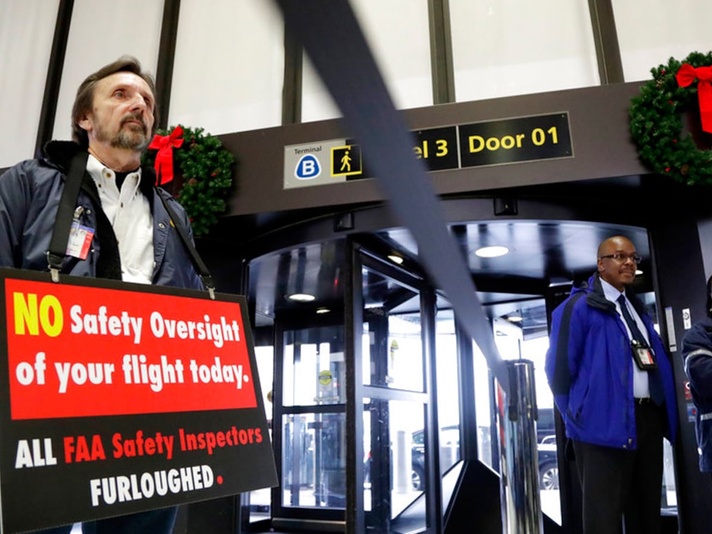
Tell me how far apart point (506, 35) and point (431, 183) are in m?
3.61

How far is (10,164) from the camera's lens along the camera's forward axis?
15.0 feet

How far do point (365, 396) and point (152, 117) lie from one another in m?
2.45

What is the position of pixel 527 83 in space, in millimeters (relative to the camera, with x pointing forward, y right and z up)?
(3565, 1033, 1103)

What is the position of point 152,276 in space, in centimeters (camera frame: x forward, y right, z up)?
(107, -36, -2)

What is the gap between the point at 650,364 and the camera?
2.26 meters

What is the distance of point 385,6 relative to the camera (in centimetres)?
400

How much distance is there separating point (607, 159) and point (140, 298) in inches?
106

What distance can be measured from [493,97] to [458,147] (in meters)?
0.59

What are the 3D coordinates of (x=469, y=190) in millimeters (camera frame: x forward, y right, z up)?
(3146, 599, 403)

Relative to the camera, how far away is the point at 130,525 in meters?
0.95

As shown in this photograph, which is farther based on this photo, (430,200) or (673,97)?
(673,97)

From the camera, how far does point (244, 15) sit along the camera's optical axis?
14.3 feet

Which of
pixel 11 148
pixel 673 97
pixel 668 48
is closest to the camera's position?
pixel 673 97

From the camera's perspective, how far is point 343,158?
3.35 metres

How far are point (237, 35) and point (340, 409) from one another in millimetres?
3043

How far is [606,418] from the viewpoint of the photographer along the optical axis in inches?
85.4

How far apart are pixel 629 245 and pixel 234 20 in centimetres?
327

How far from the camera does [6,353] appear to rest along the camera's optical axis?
673 mm

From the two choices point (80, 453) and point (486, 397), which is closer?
point (80, 453)

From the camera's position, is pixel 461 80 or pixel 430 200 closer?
pixel 430 200

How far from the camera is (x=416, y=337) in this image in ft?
13.1

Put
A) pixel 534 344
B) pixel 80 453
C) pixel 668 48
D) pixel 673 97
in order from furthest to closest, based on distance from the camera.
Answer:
pixel 534 344, pixel 668 48, pixel 673 97, pixel 80 453
